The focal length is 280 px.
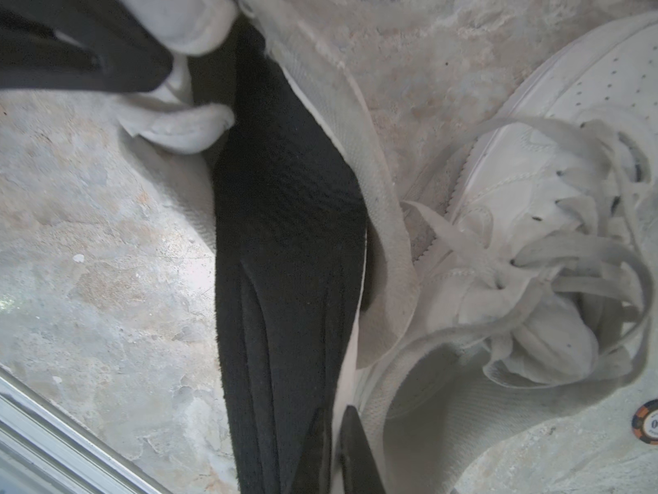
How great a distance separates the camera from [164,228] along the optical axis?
8.70 inches

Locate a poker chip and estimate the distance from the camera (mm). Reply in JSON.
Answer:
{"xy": [657, 421], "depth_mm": 226}

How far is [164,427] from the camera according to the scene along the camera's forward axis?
24.8cm

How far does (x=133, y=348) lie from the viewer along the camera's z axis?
0.24 m

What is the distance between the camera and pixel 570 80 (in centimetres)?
15.2

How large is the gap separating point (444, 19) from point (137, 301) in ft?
0.99

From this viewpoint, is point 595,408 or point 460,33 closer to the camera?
point 460,33

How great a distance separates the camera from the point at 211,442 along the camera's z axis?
0.25 meters

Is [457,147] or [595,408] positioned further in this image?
[595,408]

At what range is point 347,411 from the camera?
0.09 m

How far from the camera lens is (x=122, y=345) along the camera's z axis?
0.24 meters

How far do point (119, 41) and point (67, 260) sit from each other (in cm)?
23.7

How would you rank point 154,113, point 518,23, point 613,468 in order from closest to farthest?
point 154,113 → point 518,23 → point 613,468

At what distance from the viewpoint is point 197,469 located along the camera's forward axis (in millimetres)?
253

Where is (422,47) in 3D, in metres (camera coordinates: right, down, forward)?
(0.064, -0.125, 0.194)

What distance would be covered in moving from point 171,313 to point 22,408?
17.5cm

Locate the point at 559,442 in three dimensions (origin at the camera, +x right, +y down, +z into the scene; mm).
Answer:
(204, 161, 233)

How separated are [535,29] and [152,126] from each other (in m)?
0.24
